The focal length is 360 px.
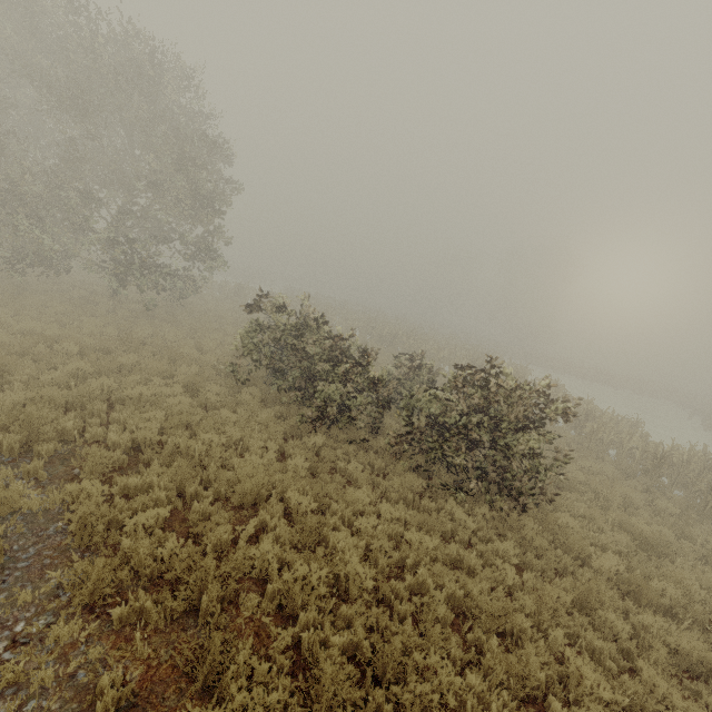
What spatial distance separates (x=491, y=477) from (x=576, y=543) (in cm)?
209

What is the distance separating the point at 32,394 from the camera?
7770 millimetres

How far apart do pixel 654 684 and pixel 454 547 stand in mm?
3235

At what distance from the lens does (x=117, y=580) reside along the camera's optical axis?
14.8 ft

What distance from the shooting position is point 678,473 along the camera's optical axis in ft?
44.5

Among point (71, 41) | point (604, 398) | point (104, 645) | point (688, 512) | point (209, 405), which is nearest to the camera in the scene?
point (104, 645)

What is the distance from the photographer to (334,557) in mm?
5789

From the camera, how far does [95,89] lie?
1477 centimetres

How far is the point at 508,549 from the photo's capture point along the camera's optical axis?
6.99 meters

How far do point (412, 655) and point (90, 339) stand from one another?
12.9 metres

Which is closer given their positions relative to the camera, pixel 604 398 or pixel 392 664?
pixel 392 664

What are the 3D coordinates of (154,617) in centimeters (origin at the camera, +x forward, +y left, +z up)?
(439, 249, -323)

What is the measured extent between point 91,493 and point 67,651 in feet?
7.38

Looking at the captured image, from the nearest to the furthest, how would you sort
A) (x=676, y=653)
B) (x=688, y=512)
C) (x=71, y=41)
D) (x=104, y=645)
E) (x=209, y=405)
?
(x=104, y=645)
(x=676, y=653)
(x=209, y=405)
(x=688, y=512)
(x=71, y=41)

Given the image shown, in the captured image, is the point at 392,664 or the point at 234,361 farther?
the point at 234,361

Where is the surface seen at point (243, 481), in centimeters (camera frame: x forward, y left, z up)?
(656, 208, -231)

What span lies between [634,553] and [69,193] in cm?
2357

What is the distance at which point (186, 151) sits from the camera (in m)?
16.0

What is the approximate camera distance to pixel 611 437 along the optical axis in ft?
50.7

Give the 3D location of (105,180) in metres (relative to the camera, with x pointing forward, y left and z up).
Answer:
(18.89, 13.31, 9.30)

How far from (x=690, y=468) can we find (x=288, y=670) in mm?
16196

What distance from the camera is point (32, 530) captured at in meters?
5.25

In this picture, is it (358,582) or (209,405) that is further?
(209,405)
